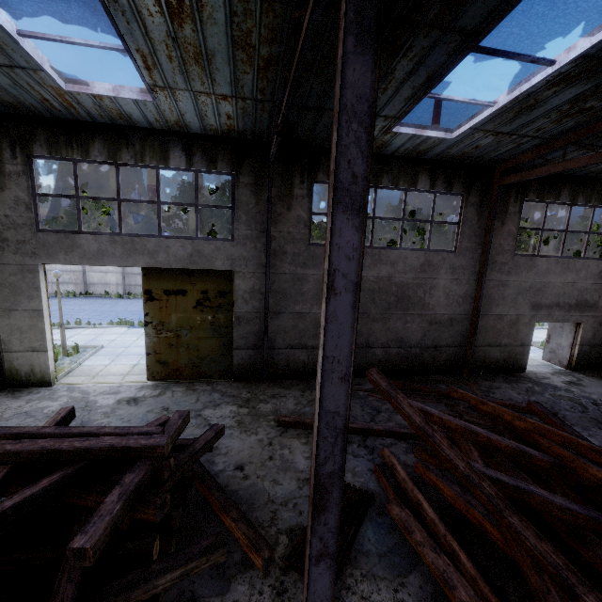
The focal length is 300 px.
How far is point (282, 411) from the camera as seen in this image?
882 cm

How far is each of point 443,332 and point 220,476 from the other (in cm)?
927

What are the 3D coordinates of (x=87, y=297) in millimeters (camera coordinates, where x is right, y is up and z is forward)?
(-16744, 259, 23656)

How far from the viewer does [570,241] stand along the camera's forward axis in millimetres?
42125

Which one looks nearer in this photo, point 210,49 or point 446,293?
point 210,49

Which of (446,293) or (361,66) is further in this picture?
(446,293)

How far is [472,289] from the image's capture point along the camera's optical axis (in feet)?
37.6

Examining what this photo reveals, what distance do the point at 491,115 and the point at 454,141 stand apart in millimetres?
1479

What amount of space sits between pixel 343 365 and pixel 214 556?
11.7 ft

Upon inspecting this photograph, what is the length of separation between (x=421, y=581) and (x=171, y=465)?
415 cm

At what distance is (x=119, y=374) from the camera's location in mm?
10844

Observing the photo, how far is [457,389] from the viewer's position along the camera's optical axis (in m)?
8.16

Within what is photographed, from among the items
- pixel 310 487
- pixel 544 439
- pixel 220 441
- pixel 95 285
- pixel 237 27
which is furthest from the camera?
pixel 95 285

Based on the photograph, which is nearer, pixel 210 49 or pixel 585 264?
pixel 210 49

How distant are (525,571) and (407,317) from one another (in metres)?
7.87

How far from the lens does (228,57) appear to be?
5754 mm

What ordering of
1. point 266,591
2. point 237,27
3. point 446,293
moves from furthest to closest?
point 446,293 > point 237,27 > point 266,591

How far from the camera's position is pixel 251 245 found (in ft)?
32.0

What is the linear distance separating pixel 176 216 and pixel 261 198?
21626mm

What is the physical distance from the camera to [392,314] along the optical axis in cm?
1109

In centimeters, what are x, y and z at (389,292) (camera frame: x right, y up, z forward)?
(322, 32, 1091)

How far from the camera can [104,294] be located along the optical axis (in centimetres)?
2420

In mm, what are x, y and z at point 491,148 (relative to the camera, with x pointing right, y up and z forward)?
(5863, 4705, 9266)
